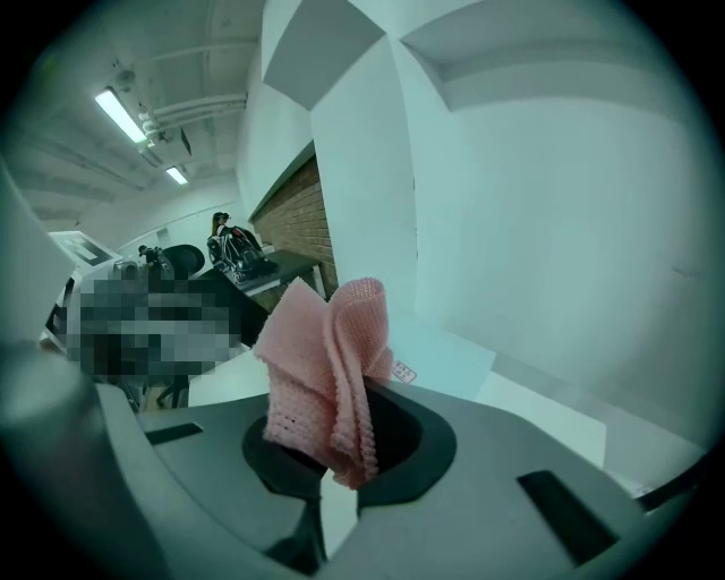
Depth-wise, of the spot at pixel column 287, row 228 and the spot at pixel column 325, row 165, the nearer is the spot at pixel column 325, row 165.
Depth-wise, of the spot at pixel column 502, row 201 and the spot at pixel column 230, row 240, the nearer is the spot at pixel column 502, row 201.
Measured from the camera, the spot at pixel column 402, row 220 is 0.349m away.
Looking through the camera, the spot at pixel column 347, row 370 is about 0.082m away.
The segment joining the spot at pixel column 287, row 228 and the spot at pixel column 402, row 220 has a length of 1.705m.
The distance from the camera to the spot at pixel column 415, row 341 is 0.352m.
